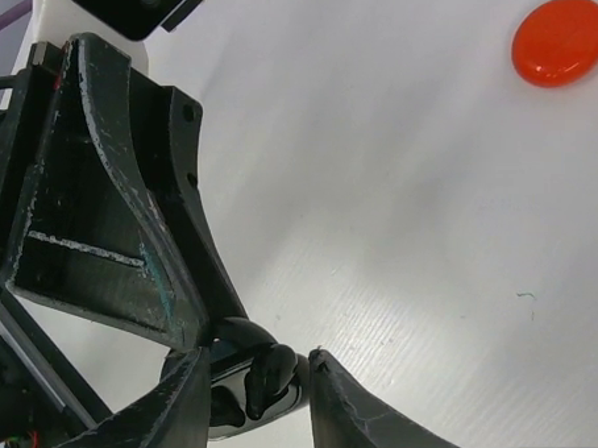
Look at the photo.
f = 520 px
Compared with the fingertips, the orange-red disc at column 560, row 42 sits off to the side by 6.7 inches to the right.
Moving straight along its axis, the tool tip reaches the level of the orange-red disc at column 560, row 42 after 8.4 inches.
